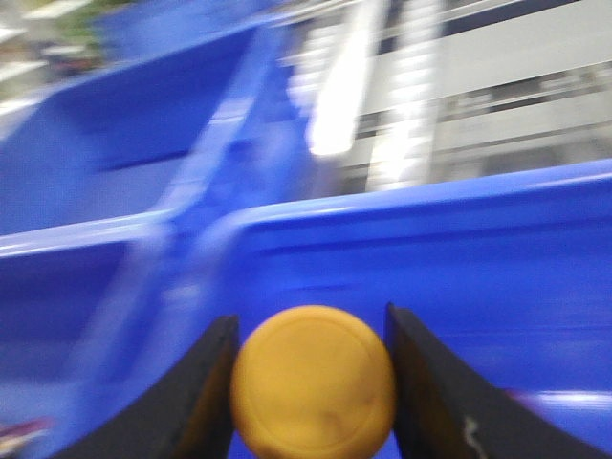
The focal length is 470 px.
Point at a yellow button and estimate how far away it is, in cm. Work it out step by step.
Pixel: (313, 382)
Endpoints: (231, 382), (394, 382)
Span in the image = 394 - 231 = 163 px
Physical span ≈ 3.5 cm
Depth = focal length · physical span / span in the image = 470 · 3.5 / 163 = 10.1 cm
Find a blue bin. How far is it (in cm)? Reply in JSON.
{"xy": [184, 138], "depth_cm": 71.5}
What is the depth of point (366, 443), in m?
0.095
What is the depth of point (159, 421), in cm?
7.2
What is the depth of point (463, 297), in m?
0.329
